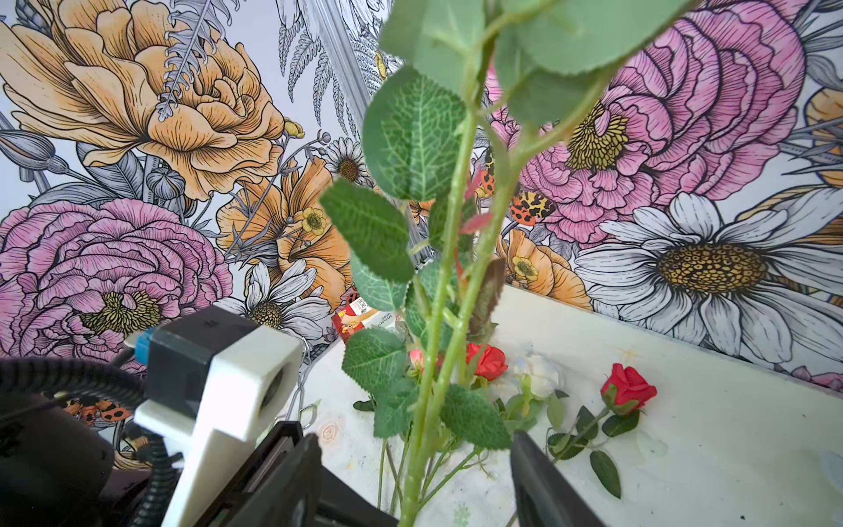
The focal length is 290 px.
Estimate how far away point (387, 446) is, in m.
0.481
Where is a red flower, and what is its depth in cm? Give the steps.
Pixel: (625, 392)
Endpoints: (610, 407), (639, 374)
Span in pixels = √((639 - 610)² + (407 - 374)²) = 44 px
Actual span ≈ 5.7 cm
Distance = focal length × actual span / span in pixels = 290 × 5.7 / 44 = 37.6 cm
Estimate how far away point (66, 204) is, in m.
0.430
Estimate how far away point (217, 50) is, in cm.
49.2
